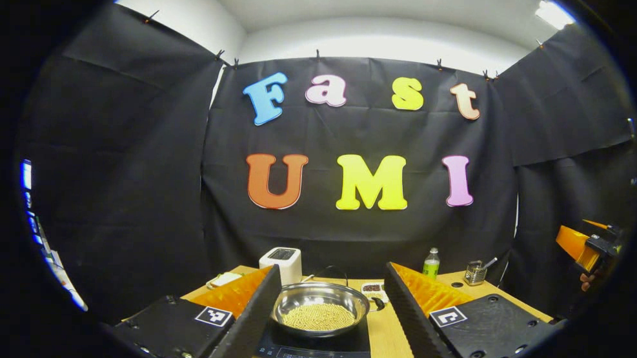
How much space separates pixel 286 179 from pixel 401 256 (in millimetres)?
700

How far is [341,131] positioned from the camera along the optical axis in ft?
3.331

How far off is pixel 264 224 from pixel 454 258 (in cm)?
95.8

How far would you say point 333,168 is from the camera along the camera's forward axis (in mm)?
988

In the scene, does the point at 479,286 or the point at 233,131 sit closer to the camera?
the point at 479,286

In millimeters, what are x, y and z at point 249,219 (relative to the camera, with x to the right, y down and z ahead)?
(-343, 226, 961)

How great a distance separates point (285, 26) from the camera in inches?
60.60

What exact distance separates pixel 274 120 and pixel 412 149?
0.736m

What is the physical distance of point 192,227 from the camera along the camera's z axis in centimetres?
86.2

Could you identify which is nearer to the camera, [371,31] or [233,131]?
[233,131]

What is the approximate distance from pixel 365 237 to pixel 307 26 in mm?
2078

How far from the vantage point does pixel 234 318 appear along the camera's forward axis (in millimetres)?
70

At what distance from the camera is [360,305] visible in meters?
0.435

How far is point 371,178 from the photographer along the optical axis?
96.4 centimetres

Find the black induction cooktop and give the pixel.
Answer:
(316, 349)

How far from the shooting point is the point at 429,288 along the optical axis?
92 mm

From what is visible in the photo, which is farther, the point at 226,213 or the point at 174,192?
the point at 226,213

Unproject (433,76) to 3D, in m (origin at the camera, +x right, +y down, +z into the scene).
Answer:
(0.709, -0.746, 1.007)
